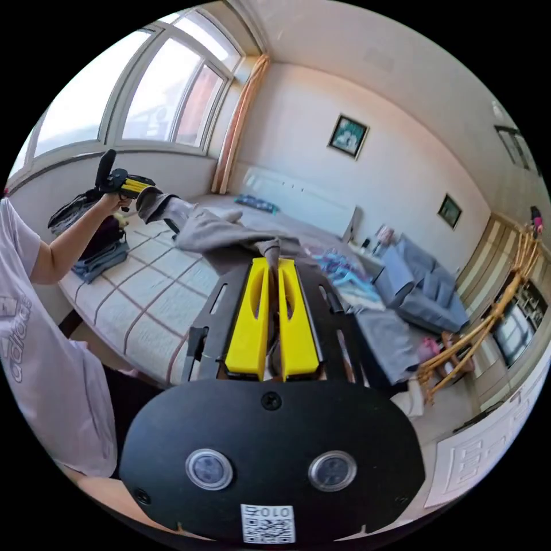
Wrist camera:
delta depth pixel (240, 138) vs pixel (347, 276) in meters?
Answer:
0.54 meters
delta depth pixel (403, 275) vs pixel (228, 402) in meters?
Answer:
1.50 meters
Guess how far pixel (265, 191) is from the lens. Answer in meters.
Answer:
2.06 meters
